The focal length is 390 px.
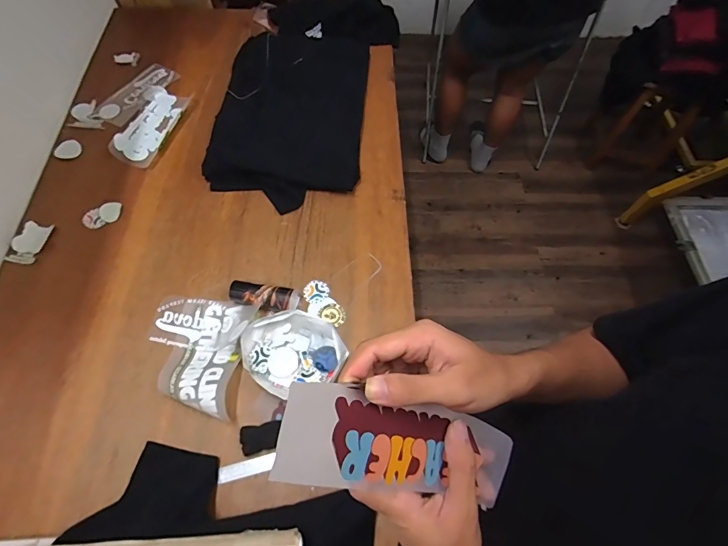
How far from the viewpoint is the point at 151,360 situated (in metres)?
0.79

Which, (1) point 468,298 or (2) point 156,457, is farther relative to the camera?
(1) point 468,298

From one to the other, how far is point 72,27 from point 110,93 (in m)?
0.23

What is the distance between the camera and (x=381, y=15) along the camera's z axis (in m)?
1.25

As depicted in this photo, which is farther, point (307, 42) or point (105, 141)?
point (307, 42)

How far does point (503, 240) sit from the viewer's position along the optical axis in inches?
73.92

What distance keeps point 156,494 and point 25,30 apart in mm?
1164

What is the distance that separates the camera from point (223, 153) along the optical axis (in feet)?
3.25

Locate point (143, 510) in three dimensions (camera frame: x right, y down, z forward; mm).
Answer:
(-368, 397, 661)

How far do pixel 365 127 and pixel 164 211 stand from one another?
0.55 m

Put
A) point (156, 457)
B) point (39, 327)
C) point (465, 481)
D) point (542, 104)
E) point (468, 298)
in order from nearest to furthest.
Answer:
point (465, 481) → point (156, 457) → point (39, 327) → point (468, 298) → point (542, 104)

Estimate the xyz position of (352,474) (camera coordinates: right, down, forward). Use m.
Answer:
(-0.007, 0.124, 0.238)

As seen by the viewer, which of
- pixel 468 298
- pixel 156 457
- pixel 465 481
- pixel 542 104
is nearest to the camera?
pixel 465 481

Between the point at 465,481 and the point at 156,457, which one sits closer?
the point at 465,481

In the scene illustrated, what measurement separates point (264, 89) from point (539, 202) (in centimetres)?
149.0

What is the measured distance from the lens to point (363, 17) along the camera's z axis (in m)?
1.24

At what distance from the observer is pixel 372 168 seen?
101.7 cm

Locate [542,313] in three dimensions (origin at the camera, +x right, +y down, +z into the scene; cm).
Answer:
(79.4, 18.1, 169.6)

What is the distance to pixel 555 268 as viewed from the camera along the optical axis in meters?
1.81

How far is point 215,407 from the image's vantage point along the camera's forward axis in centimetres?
69.4

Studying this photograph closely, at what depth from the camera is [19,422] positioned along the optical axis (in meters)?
0.75

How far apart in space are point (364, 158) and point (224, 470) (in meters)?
0.77

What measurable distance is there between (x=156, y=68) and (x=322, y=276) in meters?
0.86
